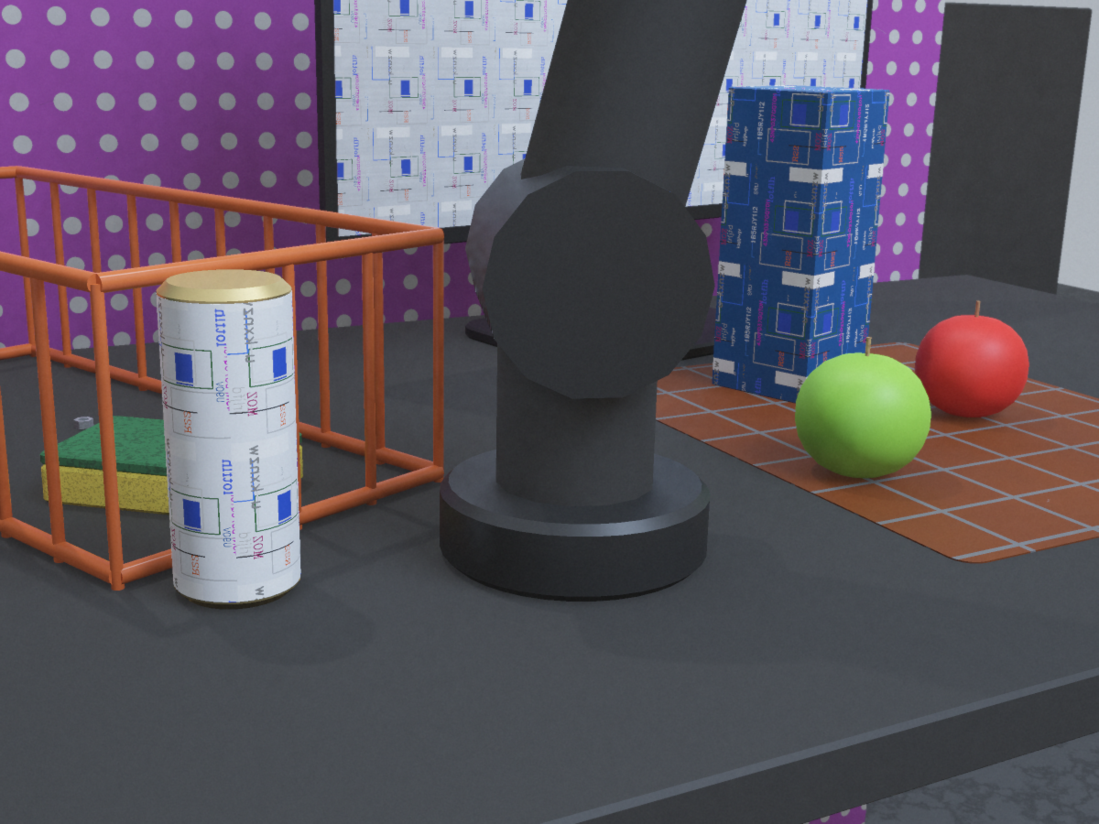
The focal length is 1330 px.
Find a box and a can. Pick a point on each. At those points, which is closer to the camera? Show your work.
Box: pixel (797, 233), depth ≈ 85.4 cm
Can: pixel (230, 436), depth ≈ 52.7 cm
Depths: 52.7 < 85.4
Closer: can
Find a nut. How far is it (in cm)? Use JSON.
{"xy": [83, 423], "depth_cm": 79.0}
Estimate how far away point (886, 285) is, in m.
1.32
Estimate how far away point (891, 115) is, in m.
1.40
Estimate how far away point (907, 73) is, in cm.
139.3
